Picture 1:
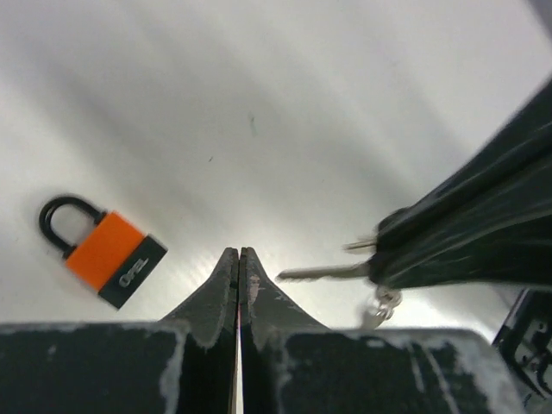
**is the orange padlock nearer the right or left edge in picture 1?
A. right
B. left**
B.

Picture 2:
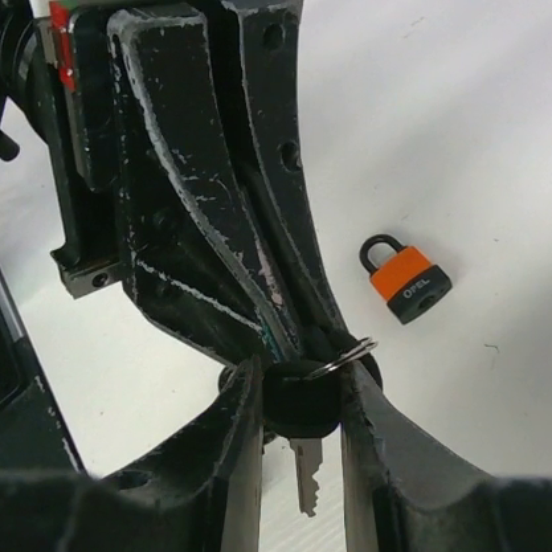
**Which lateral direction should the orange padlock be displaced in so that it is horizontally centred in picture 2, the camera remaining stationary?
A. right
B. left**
B.

